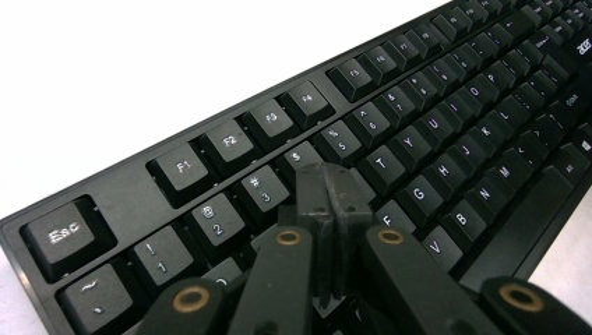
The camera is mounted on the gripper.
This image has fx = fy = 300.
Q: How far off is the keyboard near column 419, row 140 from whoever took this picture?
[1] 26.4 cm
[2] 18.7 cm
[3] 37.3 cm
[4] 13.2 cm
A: 4
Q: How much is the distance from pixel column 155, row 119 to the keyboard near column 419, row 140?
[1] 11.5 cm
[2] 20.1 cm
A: 1
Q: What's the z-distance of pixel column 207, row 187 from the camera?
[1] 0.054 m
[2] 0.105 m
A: 2
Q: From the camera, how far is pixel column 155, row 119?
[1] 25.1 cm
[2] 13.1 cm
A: 2
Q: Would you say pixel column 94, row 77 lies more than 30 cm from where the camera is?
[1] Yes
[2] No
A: 2
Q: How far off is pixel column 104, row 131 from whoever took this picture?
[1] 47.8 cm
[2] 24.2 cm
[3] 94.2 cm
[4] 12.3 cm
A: 4
